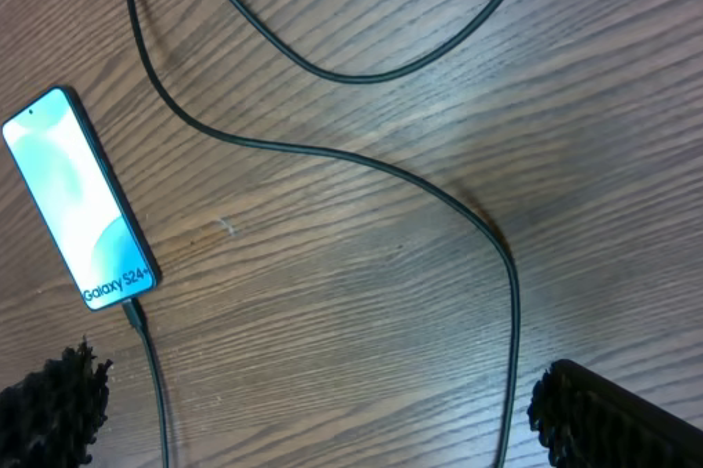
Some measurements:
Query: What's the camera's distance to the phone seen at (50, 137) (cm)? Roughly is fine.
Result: About 32 cm.
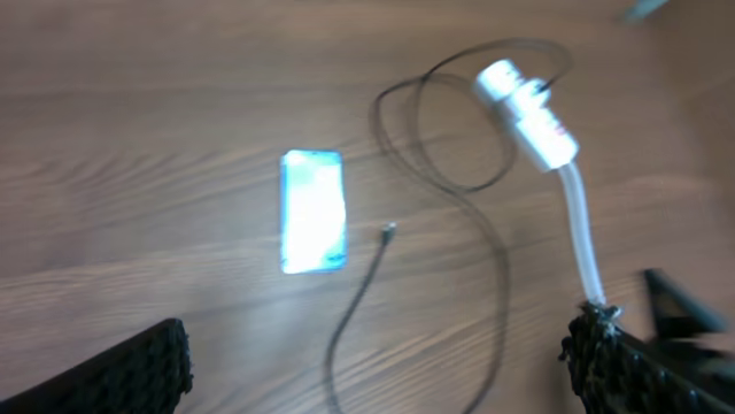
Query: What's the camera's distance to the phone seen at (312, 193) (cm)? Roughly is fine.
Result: About 49 cm.
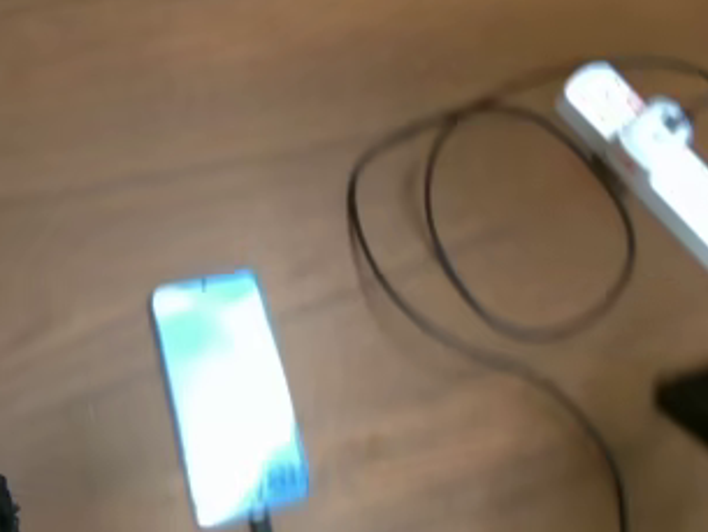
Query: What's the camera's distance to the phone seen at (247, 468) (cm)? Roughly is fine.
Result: About 49 cm.
